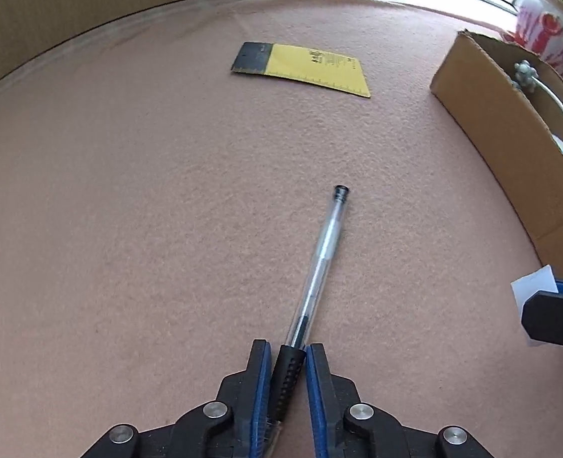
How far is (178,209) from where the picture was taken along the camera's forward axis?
0.493 ft

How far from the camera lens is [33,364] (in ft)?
0.35

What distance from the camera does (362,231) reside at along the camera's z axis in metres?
0.16

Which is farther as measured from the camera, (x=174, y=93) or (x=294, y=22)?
(x=294, y=22)

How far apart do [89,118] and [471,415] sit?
0.976 ft

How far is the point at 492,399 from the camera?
12.3cm

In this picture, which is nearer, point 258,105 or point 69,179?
point 69,179

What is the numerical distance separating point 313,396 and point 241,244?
0.08 meters

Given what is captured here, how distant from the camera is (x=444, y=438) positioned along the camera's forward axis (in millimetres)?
60

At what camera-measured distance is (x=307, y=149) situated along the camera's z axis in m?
0.17

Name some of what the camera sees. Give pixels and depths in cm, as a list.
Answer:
- yellow card (311, 66): 21.1 cm
- ballpoint pen (321, 274): 14.4 cm
- pink felt worktop (85, 238): 13.8 cm
- cardboard box (512, 147): 16.7 cm

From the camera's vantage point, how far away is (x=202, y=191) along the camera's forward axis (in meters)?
0.16

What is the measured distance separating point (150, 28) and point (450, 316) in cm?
33.2

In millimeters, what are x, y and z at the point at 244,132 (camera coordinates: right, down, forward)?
(-22, -58, 176)

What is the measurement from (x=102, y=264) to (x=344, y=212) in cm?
12.7

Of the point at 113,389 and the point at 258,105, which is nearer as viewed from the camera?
the point at 113,389

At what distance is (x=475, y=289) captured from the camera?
0.15 meters

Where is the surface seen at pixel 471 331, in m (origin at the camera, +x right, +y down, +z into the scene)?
(0.105, 0.053, 0.139)
